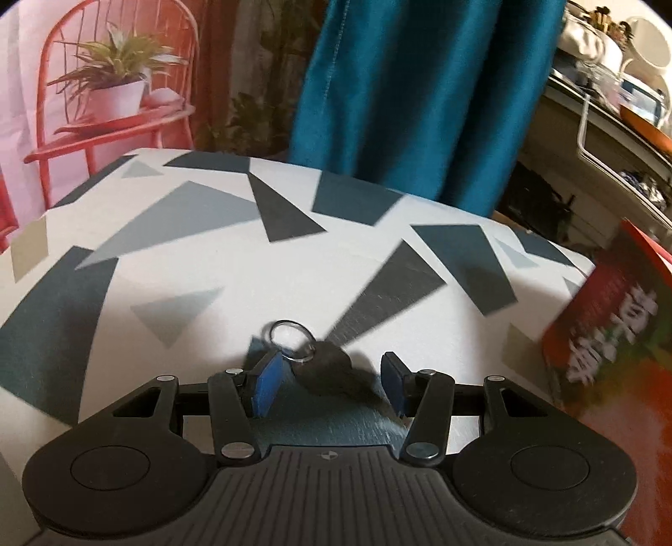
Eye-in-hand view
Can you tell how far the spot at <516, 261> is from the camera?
It's 12.1 in away.
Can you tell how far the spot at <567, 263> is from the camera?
It's 13.5 in away.
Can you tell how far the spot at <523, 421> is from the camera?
It's 2.5 in away.
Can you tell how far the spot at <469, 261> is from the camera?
It's 11.1 in away.
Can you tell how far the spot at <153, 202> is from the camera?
It's 10.2 in away.
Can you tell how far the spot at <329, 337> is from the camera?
It's 7.4 in away.
